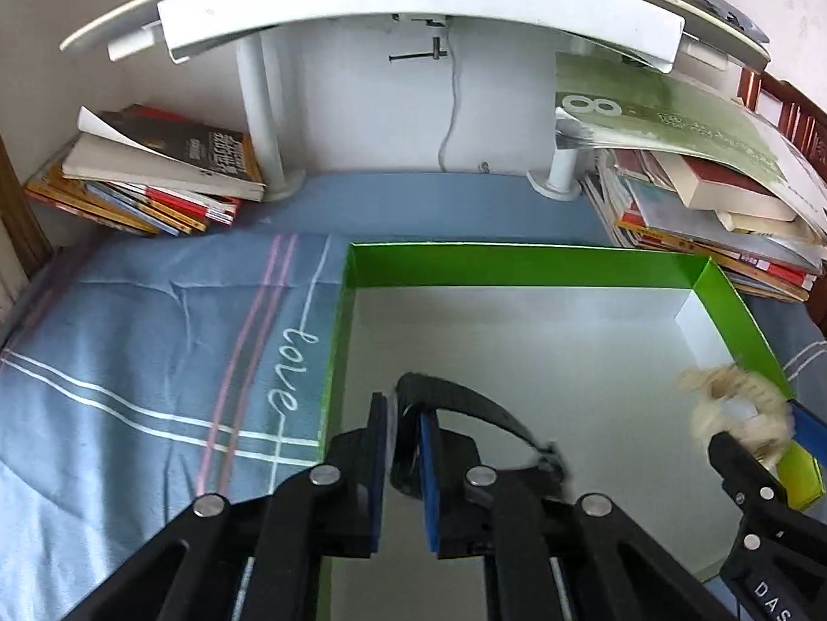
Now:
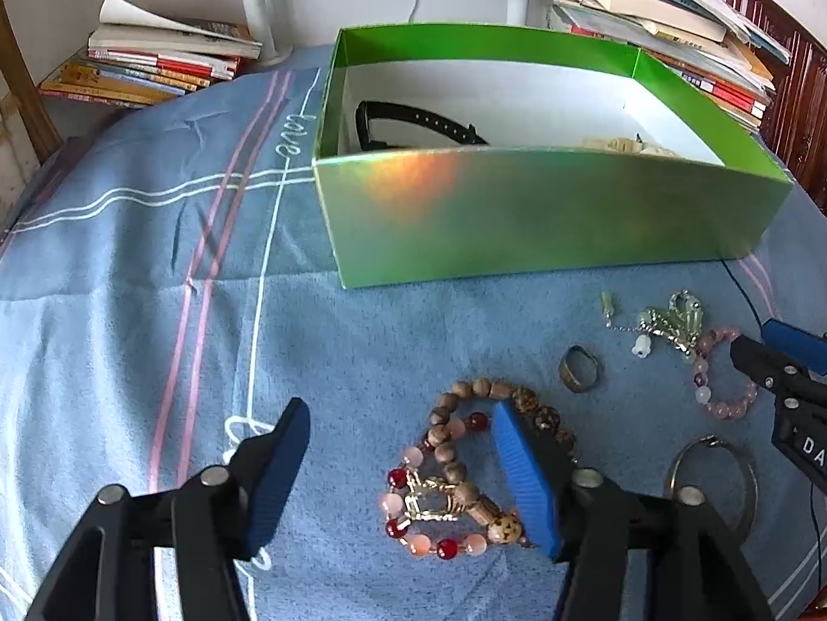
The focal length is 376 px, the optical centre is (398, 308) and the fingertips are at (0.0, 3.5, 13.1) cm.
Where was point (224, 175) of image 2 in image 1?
[211, 425]
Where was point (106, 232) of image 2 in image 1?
[91, 451]
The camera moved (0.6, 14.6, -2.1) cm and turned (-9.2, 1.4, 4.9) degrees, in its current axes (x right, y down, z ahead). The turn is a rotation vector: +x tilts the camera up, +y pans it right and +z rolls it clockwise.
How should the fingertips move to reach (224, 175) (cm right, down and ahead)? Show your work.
Same point in image 1: (211, 425)
Lens distortion: too large to triangulate
Estimated depth ≈ 24.5 cm
Right of the camera ≈ -12.9 cm
Down from the camera ≈ -9.9 cm
Offset = (right, down, depth) − fingertips = (-12.9, -9.9, 24.5) − (0.0, 3.5, 13.1) = (-12.9, -13.4, 11.4) cm
Would closing now pinch that exact spot? no
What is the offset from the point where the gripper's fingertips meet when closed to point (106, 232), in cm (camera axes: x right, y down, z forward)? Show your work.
Same point in image 1: (91, 451)
Lens distortion: too large to triangulate
Estimated depth ≈ 21.9 cm
Right of the camera ≈ -22.4 cm
Down from the camera ≈ -5.8 cm
Offset = (right, down, depth) − fingertips = (-22.4, -5.8, 21.9) − (0.0, 3.5, 13.1) = (-22.4, -9.3, 8.8) cm
Would closing now pinch that exact spot? no
